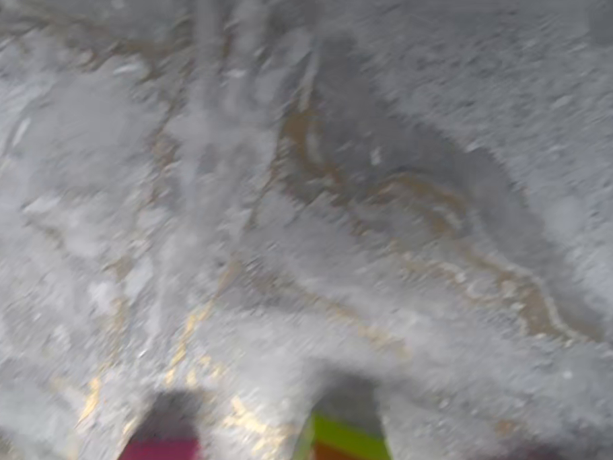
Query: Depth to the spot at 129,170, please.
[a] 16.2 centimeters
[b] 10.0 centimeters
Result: [a]
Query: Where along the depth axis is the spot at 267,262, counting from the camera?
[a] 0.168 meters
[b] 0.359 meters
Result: [a]
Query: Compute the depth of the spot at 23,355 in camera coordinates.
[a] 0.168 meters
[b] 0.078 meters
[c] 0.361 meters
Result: [a]
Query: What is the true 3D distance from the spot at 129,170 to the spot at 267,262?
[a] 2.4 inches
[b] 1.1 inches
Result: [a]
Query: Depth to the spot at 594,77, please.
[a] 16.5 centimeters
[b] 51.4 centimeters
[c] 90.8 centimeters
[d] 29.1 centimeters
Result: [a]
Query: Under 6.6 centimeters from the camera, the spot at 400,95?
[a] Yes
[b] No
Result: [b]
